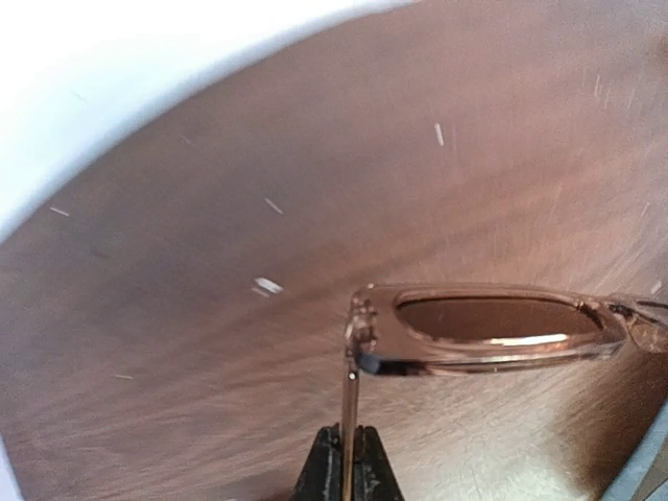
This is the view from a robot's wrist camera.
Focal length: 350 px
- pixel (534, 213) camera range: 19.6 cm
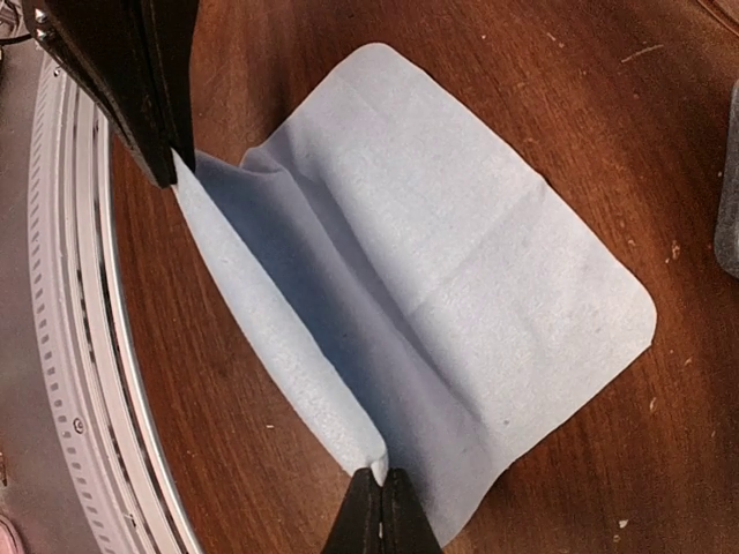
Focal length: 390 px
- pixel (314, 506) camera range: 12.7 cm
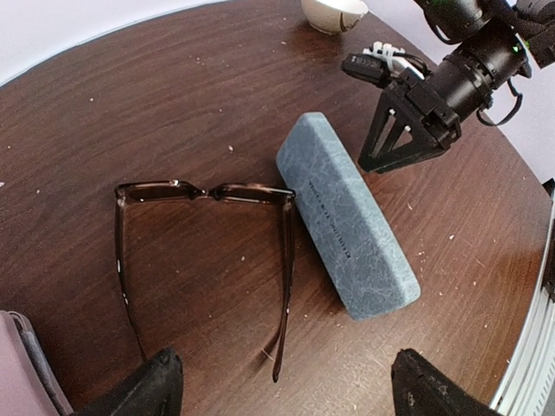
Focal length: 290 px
- pixel (391, 330) camera range: 24.6 cm
